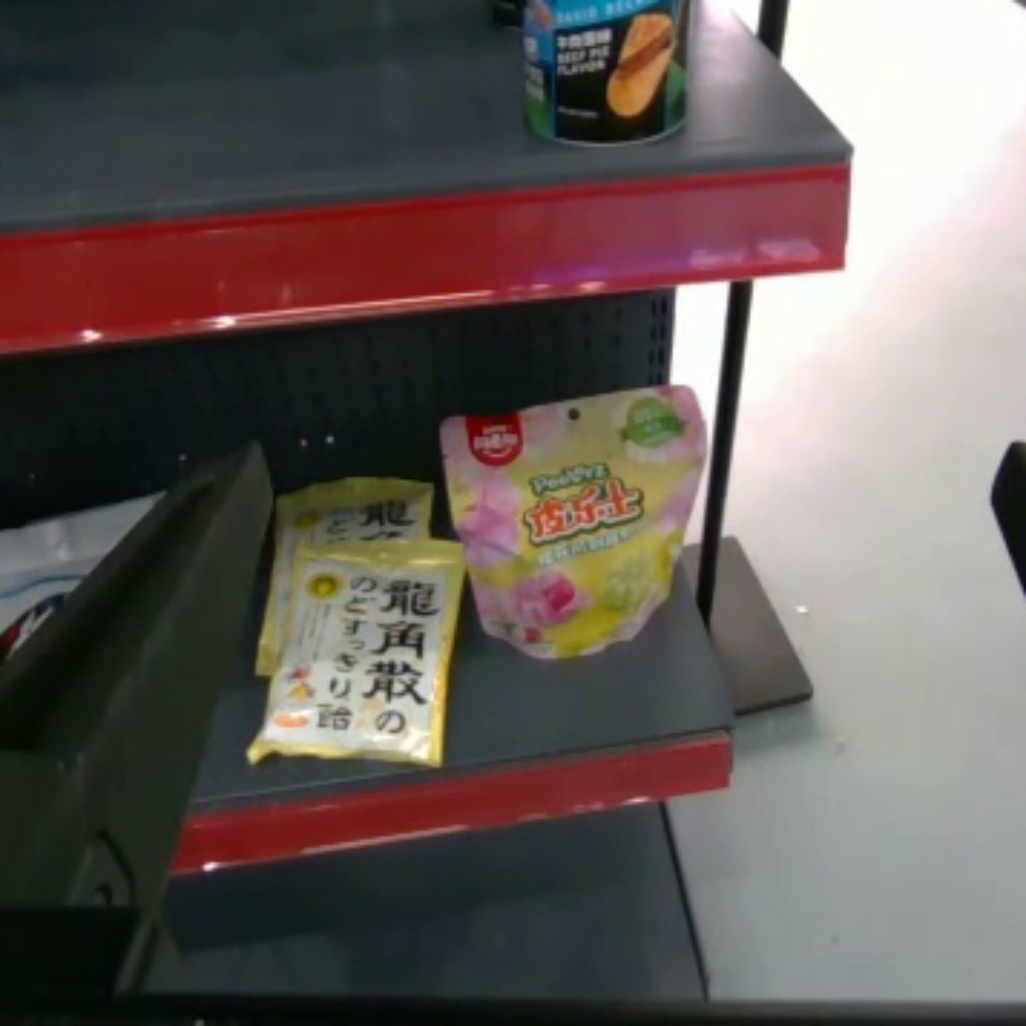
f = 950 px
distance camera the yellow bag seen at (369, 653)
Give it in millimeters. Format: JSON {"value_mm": 697}
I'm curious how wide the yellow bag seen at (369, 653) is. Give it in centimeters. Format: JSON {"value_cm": 11.9}
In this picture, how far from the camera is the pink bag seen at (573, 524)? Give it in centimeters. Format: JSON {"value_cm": 64.5}
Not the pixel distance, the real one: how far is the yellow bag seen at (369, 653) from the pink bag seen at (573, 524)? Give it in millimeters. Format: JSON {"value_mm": 184}
